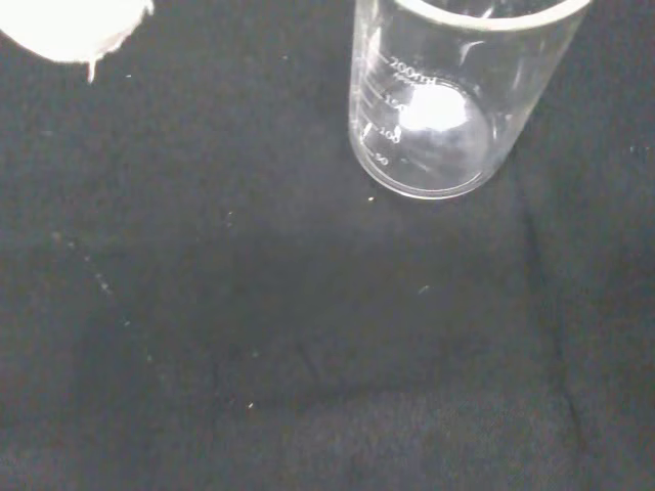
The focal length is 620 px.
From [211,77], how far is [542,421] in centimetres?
18.3

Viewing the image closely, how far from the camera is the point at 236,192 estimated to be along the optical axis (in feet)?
0.789

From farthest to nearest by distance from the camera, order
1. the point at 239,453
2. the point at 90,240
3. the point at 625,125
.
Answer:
the point at 625,125 → the point at 90,240 → the point at 239,453

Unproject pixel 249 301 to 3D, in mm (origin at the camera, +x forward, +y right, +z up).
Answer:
(224, -29, -20)

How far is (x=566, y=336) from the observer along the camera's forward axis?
22.2 cm

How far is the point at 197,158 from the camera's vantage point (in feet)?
0.806

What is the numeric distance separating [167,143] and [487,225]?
0.422 feet

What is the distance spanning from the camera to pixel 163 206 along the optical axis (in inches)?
9.34

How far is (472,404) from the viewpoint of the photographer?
21.2 centimetres

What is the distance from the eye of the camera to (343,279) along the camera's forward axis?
0.748ft

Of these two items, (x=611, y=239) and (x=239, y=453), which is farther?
(x=611, y=239)

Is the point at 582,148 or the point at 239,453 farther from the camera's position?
the point at 582,148

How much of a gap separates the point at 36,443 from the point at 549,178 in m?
0.206

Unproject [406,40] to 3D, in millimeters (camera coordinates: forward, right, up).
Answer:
(166, 20, 54)

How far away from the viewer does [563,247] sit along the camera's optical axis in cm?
23.5

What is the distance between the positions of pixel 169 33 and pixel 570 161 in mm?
174

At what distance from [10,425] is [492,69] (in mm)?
185

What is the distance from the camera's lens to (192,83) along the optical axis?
259 millimetres

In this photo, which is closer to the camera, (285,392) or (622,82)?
(285,392)

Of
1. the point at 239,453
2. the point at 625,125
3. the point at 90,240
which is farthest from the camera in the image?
the point at 625,125

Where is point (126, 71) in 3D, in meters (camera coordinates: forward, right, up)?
(0.260, -0.084, 0.073)

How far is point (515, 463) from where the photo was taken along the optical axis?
20.6 centimetres

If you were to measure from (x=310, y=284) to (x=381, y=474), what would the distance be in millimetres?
68
